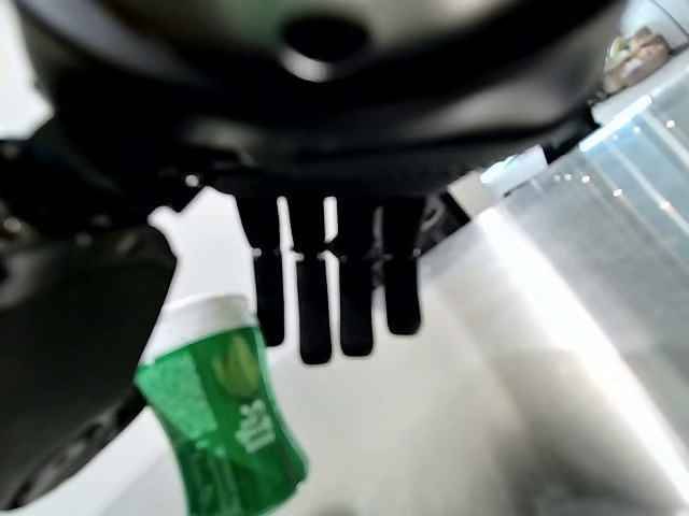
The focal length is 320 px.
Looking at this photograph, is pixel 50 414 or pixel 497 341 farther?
pixel 497 341

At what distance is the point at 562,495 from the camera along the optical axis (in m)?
0.095

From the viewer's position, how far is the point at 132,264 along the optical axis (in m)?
0.059

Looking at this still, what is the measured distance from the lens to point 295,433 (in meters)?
0.237

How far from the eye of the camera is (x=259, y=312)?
0.137 meters

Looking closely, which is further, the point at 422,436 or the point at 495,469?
the point at 422,436

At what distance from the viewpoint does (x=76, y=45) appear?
43 mm

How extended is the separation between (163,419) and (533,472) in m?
0.131

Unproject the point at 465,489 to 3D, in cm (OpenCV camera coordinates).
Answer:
(4.1, 7.4, 10.9)

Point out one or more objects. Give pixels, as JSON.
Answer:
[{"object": "bottle", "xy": [227, 413]}]

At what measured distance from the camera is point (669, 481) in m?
0.092

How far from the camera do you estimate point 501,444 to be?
0.379 feet

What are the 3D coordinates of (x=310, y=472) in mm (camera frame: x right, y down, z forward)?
(-18, 109, 174)

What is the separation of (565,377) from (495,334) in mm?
47

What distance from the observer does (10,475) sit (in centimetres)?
6.3

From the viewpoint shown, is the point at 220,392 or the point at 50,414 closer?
the point at 50,414

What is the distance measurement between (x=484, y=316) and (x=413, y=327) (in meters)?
0.096

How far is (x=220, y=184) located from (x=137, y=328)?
1.39 inches
